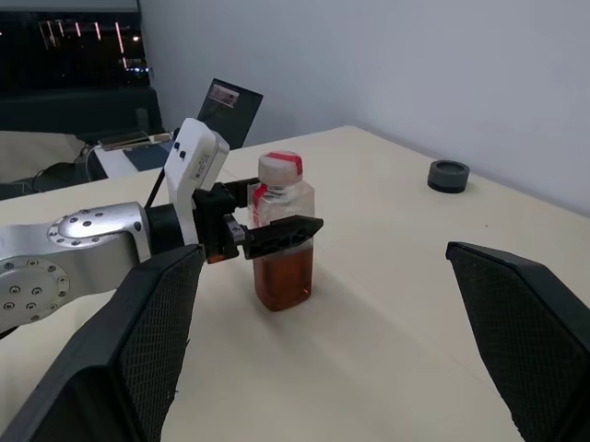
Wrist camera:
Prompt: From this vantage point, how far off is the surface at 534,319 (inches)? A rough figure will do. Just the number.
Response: 3

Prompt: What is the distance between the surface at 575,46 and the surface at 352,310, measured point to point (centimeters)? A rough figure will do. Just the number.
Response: 48

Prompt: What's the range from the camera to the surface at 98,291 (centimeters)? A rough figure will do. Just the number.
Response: 25

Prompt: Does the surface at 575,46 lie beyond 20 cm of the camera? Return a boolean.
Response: true

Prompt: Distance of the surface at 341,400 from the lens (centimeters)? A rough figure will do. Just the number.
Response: 29

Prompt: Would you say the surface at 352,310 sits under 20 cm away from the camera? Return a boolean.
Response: false

